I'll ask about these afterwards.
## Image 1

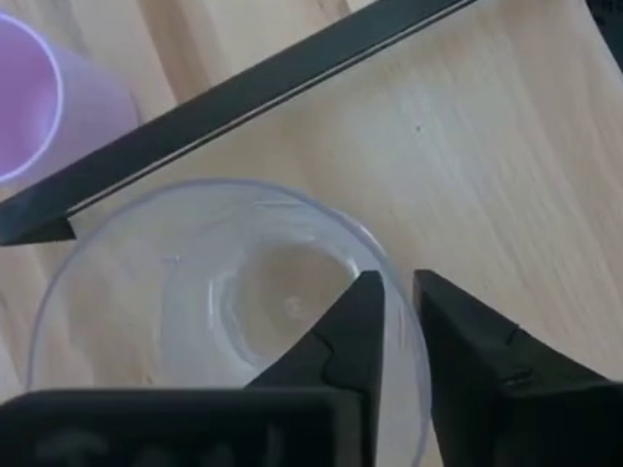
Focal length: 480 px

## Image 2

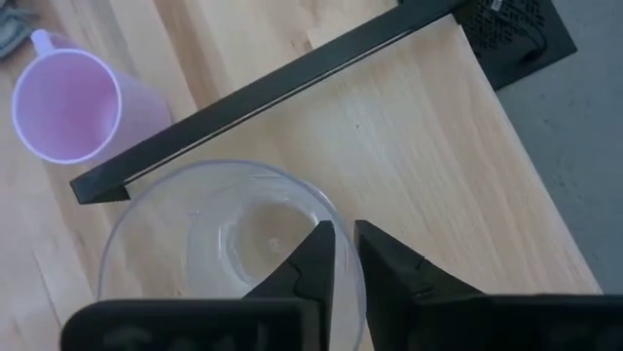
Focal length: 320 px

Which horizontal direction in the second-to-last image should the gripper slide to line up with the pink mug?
left
